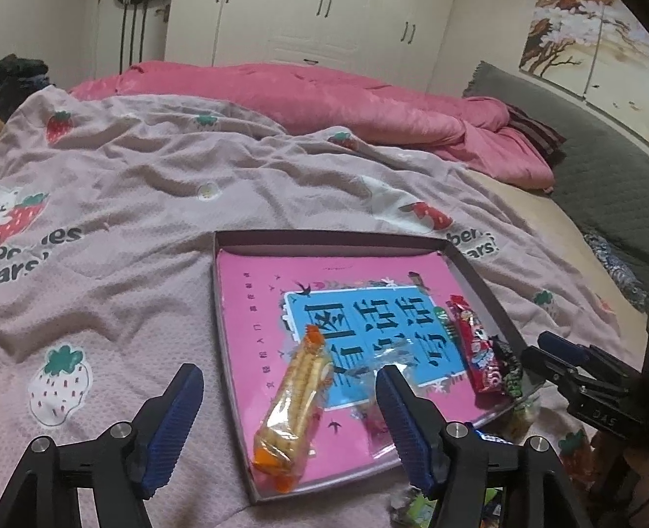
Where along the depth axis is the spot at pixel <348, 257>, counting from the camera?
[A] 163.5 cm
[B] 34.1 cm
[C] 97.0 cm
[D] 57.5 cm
[B] 34.1 cm
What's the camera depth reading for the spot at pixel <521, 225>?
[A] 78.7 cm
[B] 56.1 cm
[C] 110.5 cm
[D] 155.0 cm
[B] 56.1 cm
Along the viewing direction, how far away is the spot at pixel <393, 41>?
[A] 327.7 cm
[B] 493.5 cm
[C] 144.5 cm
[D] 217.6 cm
[D] 217.6 cm
